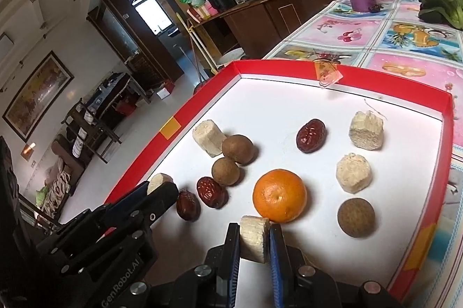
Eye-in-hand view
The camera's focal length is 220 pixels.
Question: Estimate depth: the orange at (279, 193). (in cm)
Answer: 11.8

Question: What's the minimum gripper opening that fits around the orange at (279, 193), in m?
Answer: 0.031

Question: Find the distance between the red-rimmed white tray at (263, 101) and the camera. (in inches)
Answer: 8.8

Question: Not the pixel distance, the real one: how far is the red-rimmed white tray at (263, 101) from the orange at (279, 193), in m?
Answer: 0.137

